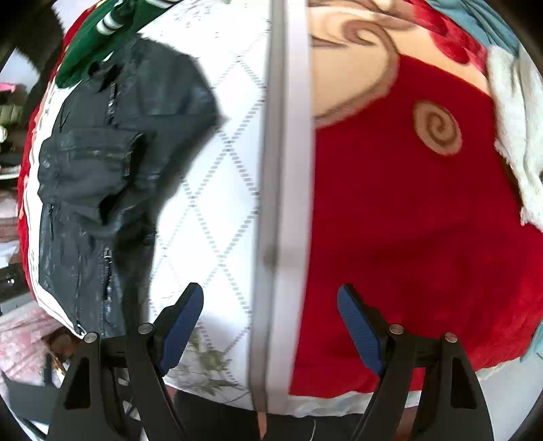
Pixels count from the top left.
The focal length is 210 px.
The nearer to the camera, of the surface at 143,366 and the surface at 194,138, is the surface at 143,366.
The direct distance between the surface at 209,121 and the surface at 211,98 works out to 3.3cm.
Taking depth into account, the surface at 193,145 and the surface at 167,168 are 3.7cm apart.
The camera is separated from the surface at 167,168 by 20.1cm.
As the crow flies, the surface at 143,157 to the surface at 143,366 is 22.1cm.
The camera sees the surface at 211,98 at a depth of 19.4cm.
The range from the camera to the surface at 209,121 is 19.4cm.
